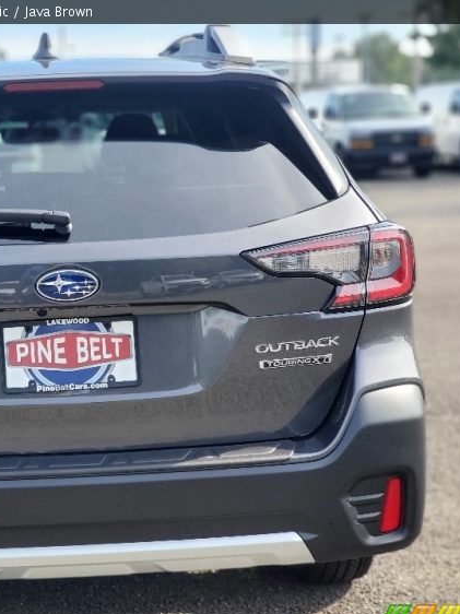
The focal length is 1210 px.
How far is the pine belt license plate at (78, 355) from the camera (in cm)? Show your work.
Edge pixels: (3, 361), (136, 352)
Physical size ≈ 35.6 cm
Size in pixels = √((136 - 3)² + (361 - 352)²) = 133 px
Distance from the camera = focal length × physical size / size in pixels = 1210 × 35.6 / 133 = 323.9 cm
